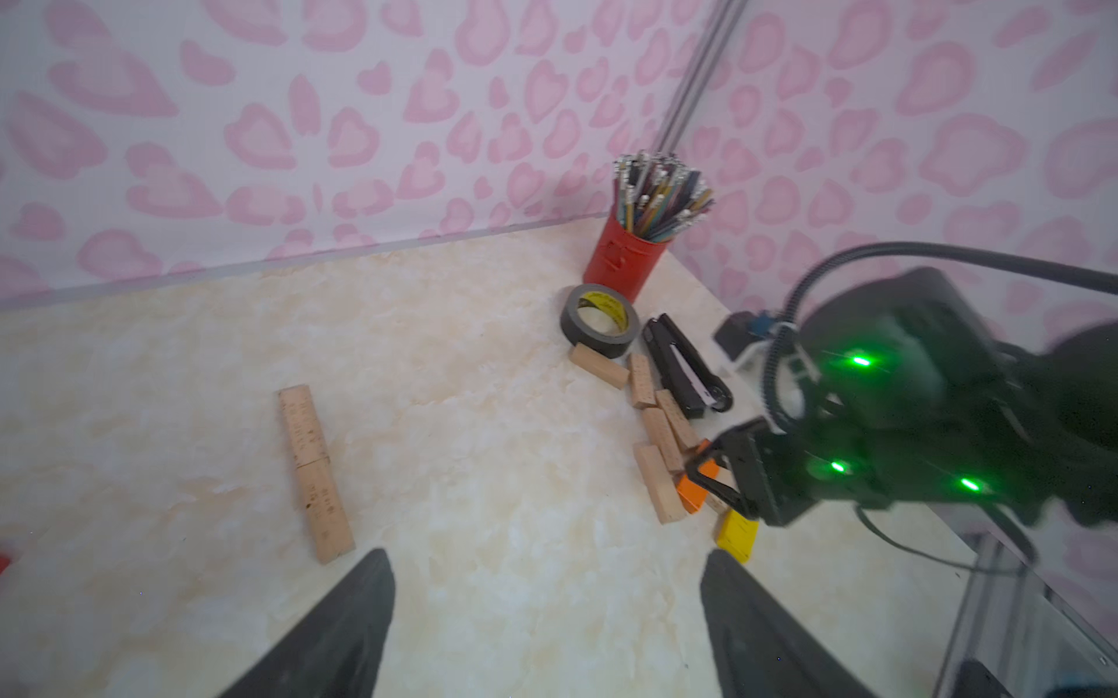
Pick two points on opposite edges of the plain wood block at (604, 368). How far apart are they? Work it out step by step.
Physical size ≈ 7.8 cm
Opposite edges: (571, 349), (627, 381)
Apparent size = √((627 - 571)² + (381 - 349)²) = 64 px
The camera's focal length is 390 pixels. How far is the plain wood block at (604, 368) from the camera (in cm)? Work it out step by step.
Depth = focal length · physical size / apparent size = 390 · 7.8 / 64 = 47.5 cm
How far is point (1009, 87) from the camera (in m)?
0.43
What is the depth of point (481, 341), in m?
0.48
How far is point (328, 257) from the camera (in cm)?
49.2
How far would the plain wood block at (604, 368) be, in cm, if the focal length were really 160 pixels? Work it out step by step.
Depth = focal length · physical size / apparent size = 160 · 7.8 / 64 = 19.5 cm
